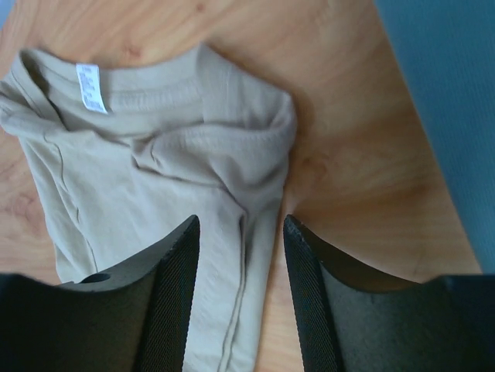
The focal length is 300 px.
Question: distance camera the tan t-shirt @ column 193, row 139
Answer in inches.
Answer: about 6.3 inches

Question: In this wrist-cam shot, is the small white label @ column 88, row 73 on the left or the right side of the fingers?
Answer: left

Question: How much does the wrist need to advance for the fingertips to be even with the small white label @ column 88, row 73 in inches?
Answer: about 3.7 inches

Question: Is the tan t-shirt @ column 193, row 139 further left than the gripper is?
Answer: yes

